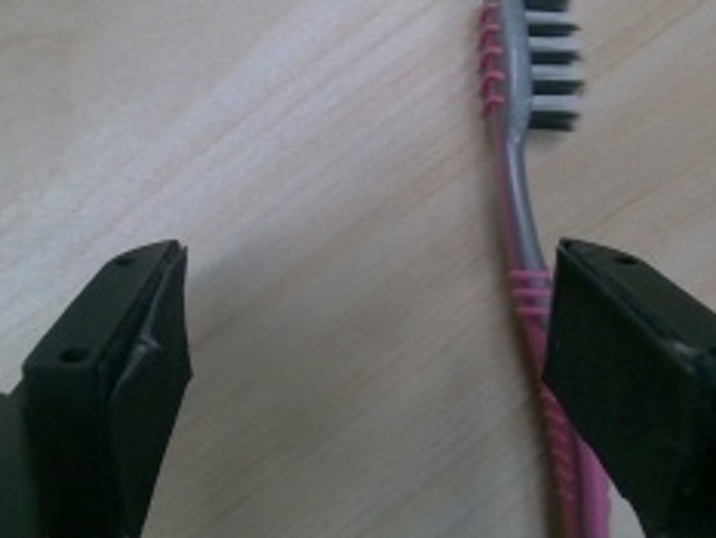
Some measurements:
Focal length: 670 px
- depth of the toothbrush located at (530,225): 14 centimeters
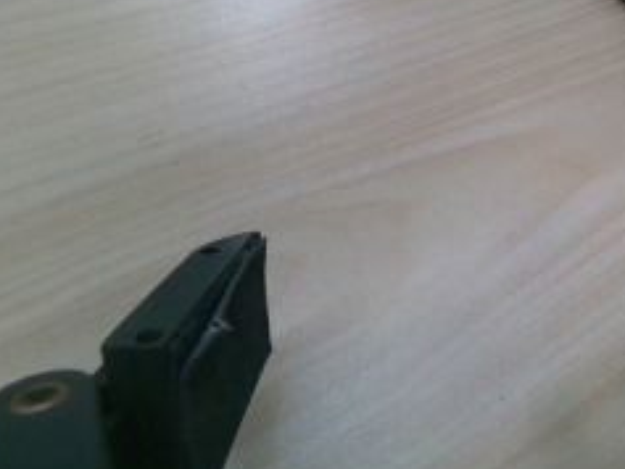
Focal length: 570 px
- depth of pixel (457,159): 15 centimeters
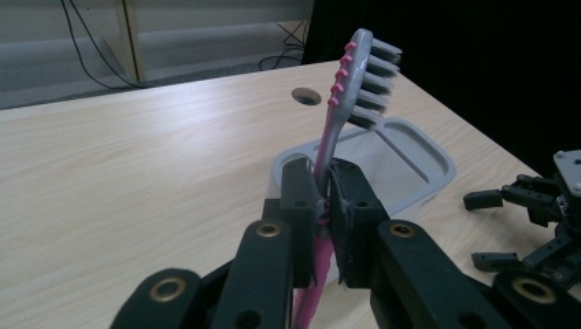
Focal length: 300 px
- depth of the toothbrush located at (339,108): 10 centimeters
